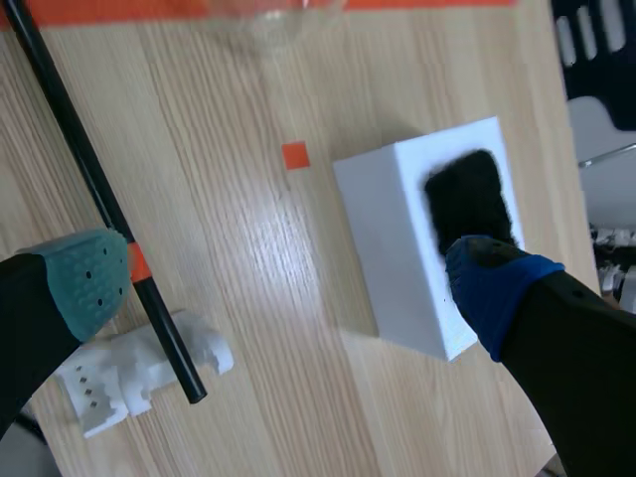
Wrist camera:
[request] Which has more distance from the camera: the black rod at x=99, y=200 or point x=132, y=461?
[reply] point x=132, y=461
[request] Along the viewing direction, how far away is point x=35, y=170 in mm? No need to be exact. Just the number.
[reply] 218
[request] Find the depth of the white box at x=397, y=249. Measure in mm. No need to be exact. Just the number.
[reply] 276
[request] What distance is the black cloth at x=472, y=200 from the camera at in mm? No need to be exact. Just the number.
[reply] 274
[request] What's the 3D distance the white box at x=397, y=249 to the black cloth at x=472, y=200 in mm? No need to be exact. Just the number.
[reply] 63
